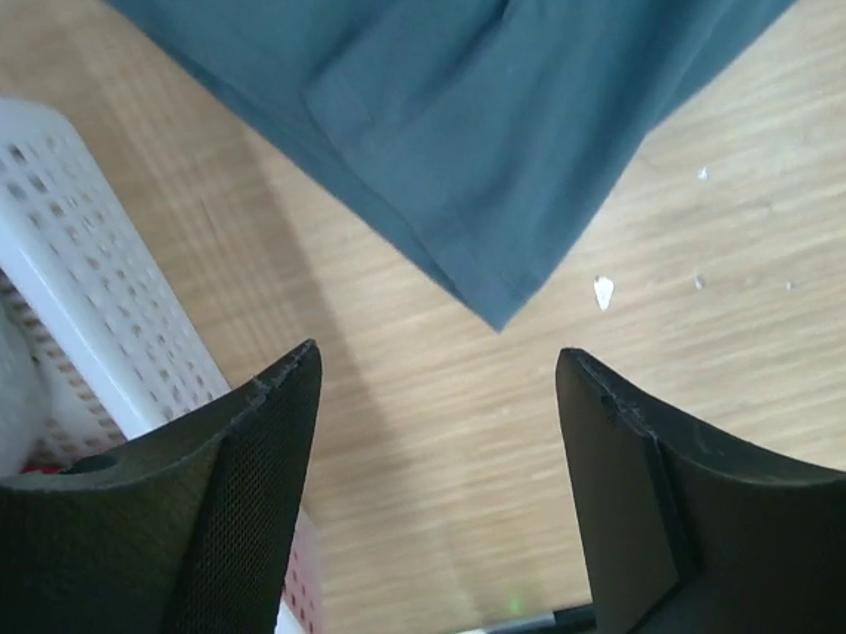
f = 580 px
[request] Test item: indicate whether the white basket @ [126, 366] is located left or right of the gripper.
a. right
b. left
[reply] b. left
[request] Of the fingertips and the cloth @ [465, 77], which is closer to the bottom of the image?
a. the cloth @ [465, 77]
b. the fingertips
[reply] b. the fingertips
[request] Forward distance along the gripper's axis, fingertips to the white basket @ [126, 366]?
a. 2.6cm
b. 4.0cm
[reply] a. 2.6cm
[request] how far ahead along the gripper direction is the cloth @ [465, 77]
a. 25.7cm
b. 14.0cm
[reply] b. 14.0cm
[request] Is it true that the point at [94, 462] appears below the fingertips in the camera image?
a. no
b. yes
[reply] b. yes
